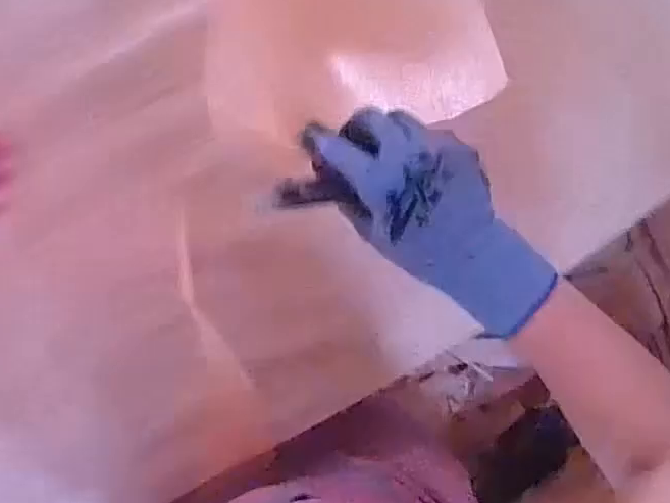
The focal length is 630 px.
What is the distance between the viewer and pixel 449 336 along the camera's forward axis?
59.0 centimetres

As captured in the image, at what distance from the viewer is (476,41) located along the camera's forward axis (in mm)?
493

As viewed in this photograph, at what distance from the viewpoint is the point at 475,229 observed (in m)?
0.397

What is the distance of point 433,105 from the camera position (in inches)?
19.59

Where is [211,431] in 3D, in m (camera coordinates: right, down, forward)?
(-0.114, 0.170, 0.566)

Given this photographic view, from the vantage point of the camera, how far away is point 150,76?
497 mm

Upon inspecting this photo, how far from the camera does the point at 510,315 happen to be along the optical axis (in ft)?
1.285

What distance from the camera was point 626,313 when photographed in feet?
4.936

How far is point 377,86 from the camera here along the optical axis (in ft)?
1.585

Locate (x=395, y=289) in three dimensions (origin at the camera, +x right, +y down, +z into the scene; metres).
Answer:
(0.055, 0.035, 0.571)

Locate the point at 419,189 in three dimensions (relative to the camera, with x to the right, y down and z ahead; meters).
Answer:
(0.051, -0.037, 0.377)

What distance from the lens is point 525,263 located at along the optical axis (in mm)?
394
